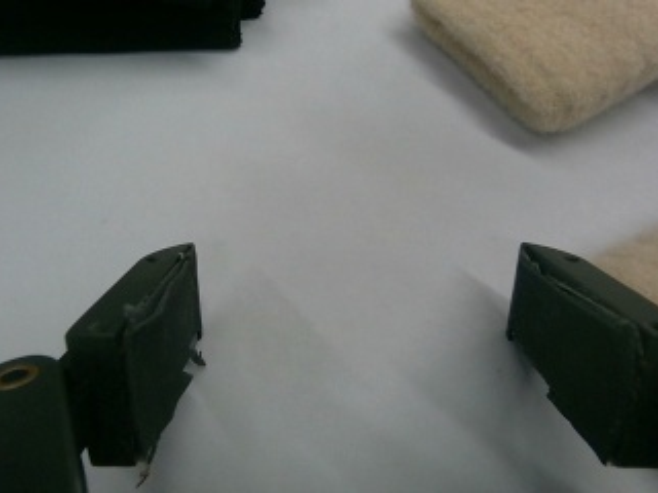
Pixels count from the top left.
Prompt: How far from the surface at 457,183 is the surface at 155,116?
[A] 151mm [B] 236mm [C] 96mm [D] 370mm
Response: [C] 96mm

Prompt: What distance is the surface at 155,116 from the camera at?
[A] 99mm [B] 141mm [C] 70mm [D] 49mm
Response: [B] 141mm

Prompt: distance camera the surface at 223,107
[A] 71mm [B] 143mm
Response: [B] 143mm

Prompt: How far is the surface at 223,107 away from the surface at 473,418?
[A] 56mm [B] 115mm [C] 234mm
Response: [B] 115mm

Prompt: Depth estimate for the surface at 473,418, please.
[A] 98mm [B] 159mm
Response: [A] 98mm

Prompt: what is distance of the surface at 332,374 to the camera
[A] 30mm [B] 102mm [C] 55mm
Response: [B] 102mm

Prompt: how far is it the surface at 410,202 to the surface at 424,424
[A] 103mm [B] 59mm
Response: [B] 59mm

